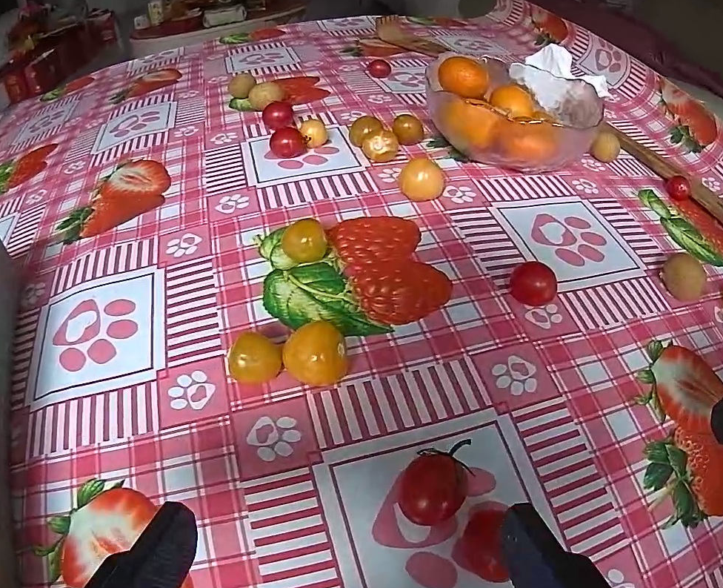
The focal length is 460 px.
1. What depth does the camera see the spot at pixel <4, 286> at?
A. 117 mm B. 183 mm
B.
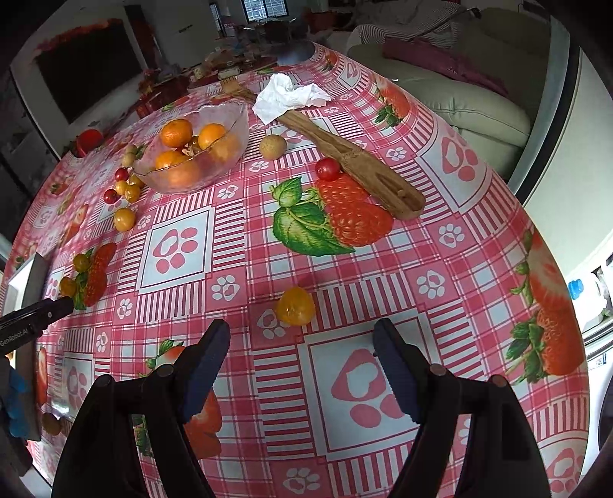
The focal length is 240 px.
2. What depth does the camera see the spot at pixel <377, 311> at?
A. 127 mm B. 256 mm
A.
